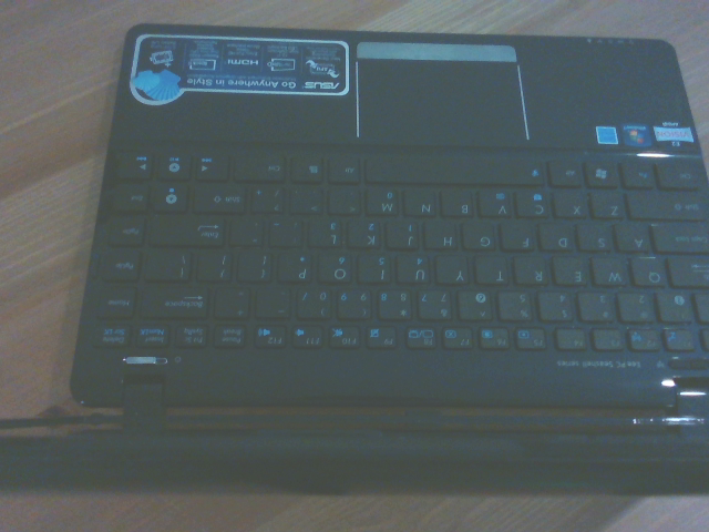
- longest dimension the blue-and-white sticker at <238, 68>
Give it in mm. A rough figure will do. Say it as you would aloud.
- one hundred five millimetres
- What is the distance between the camera and the touchpad at <440, 101>? Give it in mm. A rough figure will do. Say it as you would aloud.
- three hundred thirty millimetres
